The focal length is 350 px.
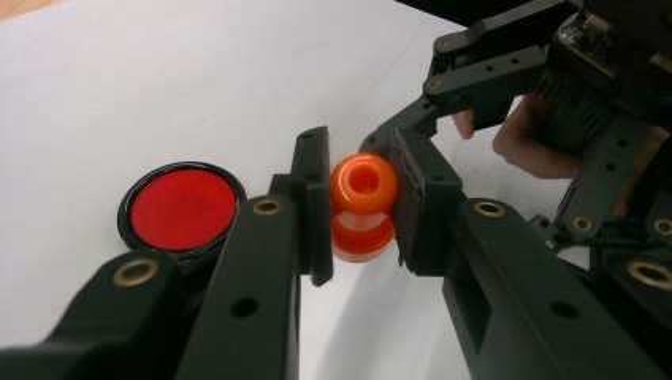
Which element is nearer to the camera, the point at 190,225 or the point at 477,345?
the point at 477,345

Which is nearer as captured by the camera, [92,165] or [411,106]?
[411,106]

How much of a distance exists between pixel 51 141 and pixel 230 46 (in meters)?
0.167

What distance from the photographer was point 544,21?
147 mm

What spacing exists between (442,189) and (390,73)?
277mm

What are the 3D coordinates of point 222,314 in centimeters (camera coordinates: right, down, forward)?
(-1.7, 1.9, 5.2)

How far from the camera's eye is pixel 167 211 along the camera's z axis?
190 mm

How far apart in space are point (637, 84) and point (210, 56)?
29.8 centimetres

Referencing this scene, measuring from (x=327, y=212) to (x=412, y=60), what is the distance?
1.036 ft

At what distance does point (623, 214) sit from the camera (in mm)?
123

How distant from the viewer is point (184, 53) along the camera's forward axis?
0.993 ft

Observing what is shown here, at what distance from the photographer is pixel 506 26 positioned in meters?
0.148

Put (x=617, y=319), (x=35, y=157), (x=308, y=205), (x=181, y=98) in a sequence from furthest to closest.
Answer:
(x=181, y=98), (x=35, y=157), (x=308, y=205), (x=617, y=319)

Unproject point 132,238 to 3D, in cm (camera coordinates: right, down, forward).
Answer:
(-10.5, 2.5, 17.6)

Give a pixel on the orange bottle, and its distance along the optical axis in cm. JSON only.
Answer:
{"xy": [363, 208], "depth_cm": 10.2}

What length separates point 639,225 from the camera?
115mm

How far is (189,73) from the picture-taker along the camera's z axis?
11.28 inches

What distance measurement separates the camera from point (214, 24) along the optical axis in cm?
34.0
